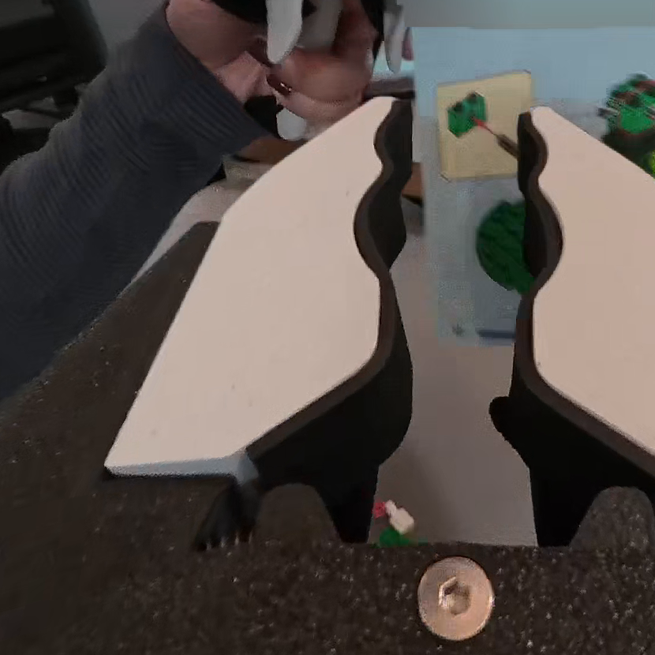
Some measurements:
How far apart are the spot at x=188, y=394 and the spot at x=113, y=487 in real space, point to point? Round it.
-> 1 centimeter
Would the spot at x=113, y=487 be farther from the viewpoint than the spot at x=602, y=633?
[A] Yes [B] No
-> [A]
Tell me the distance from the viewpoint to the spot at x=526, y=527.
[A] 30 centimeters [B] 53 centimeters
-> [A]
